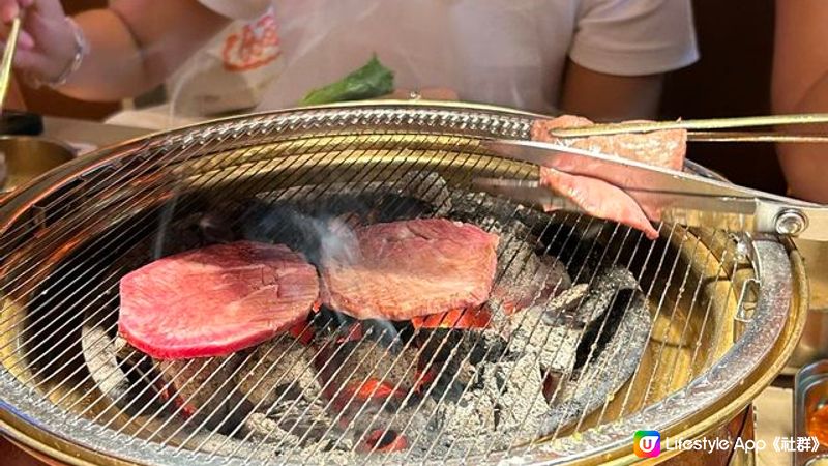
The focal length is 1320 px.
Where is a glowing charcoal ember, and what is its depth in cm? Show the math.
Location: (455, 319)
Opposite edges: (411, 322), (491, 316)
Size in pixels = sqrt((491 - 411)**2 + (322 - 316)**2) = 80 px
Actual size ~ 4.3 cm
Depth = focal length * actual size / size in pixels = 1320 * 4.3 / 80 = 71.0 cm
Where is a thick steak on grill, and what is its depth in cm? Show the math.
Location: (215, 299)
Opposite edges: (118, 318), (317, 279)
Size in pixels = sqrt((317 - 118)**2 + (318 - 279)**2) = 203 px
Actual size ~ 10.7 cm
Depth = focal length * actual size / size in pixels = 1320 * 10.7 / 203 = 69.6 cm
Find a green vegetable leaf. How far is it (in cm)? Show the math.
Location: (355, 85)
Opposite edges: (300, 103), (393, 74)
Size in pixels = sqrt((393 - 300)**2 + (103 - 74)**2) = 97 px
Actual size ~ 7.8 cm
Depth = focal length * actual size / size in pixels = 1320 * 7.8 / 97 = 106.1 cm
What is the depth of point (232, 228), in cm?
78.0
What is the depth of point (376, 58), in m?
1.11
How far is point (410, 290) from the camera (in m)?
0.71
